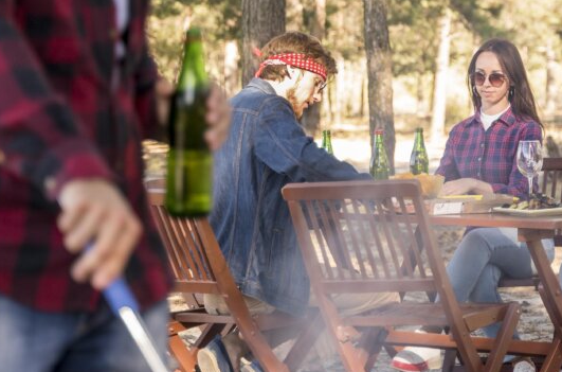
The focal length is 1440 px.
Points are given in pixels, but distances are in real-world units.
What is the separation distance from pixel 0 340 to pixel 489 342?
4420mm

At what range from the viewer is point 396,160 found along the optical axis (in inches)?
1240

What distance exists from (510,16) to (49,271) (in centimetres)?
4593

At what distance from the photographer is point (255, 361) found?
6710mm

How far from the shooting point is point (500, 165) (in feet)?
24.2

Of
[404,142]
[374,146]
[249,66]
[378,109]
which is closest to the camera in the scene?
[374,146]

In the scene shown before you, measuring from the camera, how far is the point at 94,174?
1.92 meters

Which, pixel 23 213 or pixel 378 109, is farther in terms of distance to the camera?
pixel 378 109

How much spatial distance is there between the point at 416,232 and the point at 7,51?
3596 millimetres

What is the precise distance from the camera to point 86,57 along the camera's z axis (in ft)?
7.07

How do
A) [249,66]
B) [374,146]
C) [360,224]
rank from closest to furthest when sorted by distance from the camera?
[360,224] → [374,146] → [249,66]

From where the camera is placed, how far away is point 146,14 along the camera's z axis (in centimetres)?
235

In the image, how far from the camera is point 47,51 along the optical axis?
212cm

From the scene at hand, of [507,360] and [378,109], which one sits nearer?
[507,360]

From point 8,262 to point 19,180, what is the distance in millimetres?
119

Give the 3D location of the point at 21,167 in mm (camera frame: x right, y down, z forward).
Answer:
(-350, -24, 1950)

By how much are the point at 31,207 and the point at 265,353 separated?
3.75 m

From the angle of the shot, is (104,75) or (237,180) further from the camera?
(237,180)

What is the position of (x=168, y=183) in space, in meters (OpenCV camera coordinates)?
(-0.19, 0.00, 2.42)

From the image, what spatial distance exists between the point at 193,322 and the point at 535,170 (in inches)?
67.2

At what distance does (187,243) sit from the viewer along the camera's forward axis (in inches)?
225

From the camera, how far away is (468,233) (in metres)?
6.78

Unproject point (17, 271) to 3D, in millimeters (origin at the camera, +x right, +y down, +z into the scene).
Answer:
(-381, 124, 2094)
